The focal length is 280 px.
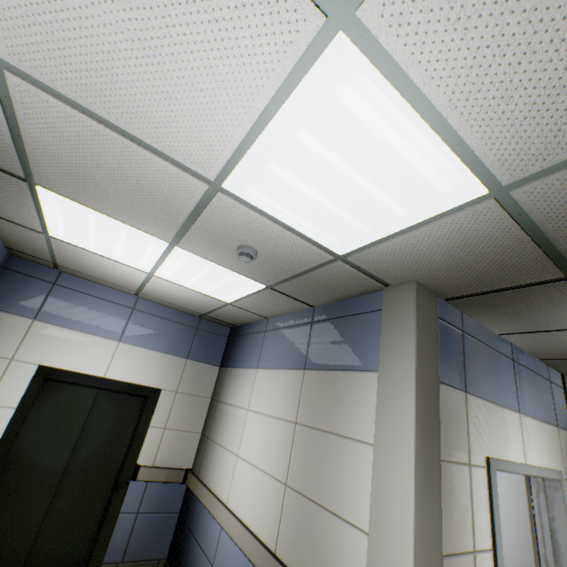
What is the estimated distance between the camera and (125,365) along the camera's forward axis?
3994 mm

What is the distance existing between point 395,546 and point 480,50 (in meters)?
2.31

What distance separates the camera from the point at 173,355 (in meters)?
4.37

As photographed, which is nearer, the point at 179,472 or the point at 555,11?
the point at 555,11

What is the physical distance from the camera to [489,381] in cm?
252

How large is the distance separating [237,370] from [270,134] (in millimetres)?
3520

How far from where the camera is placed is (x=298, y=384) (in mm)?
2887

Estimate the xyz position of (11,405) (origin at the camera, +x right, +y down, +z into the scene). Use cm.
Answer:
(-315, 141, 328)

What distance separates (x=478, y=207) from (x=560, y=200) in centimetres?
30

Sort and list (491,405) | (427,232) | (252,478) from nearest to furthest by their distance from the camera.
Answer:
1. (427,232)
2. (491,405)
3. (252,478)

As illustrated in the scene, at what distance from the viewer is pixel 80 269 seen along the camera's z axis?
3590 millimetres

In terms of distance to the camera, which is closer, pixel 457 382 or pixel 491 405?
pixel 457 382

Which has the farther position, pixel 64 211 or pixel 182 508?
pixel 182 508

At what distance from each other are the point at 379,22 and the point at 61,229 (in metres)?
2.90

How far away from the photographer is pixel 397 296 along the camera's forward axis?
225 centimetres

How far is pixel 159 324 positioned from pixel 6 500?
8.06 ft

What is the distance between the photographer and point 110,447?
12.4ft

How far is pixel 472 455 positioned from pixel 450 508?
46cm

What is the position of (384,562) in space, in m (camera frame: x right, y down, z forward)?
(0.58, 1.60, 1.62)

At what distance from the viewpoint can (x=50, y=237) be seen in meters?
2.81

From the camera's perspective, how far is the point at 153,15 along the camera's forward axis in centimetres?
92

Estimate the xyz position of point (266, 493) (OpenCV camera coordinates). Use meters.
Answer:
(-0.16, 1.98, 2.67)

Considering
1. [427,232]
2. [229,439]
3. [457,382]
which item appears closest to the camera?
[427,232]
